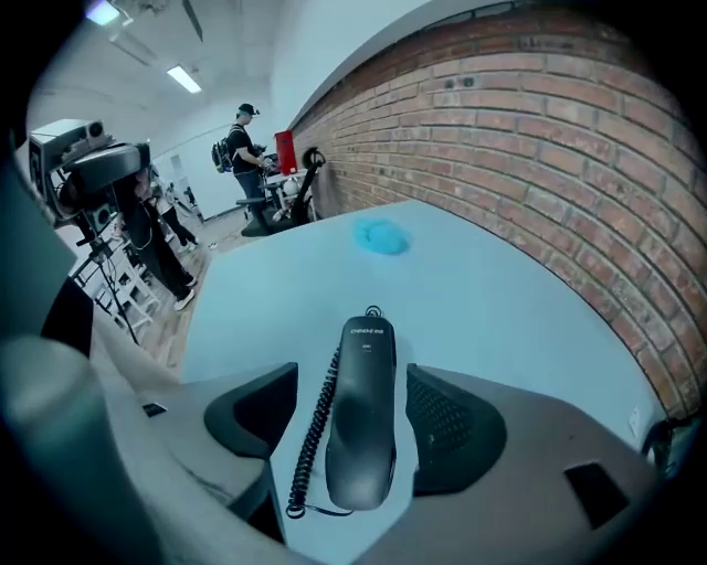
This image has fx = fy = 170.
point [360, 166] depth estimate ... 36.2 in
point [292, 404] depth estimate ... 3.0 in
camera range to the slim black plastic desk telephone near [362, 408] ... 4.2 in
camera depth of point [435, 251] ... 13.7 in
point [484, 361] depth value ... 6.6 in
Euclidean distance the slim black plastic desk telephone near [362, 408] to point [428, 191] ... 27.6 in
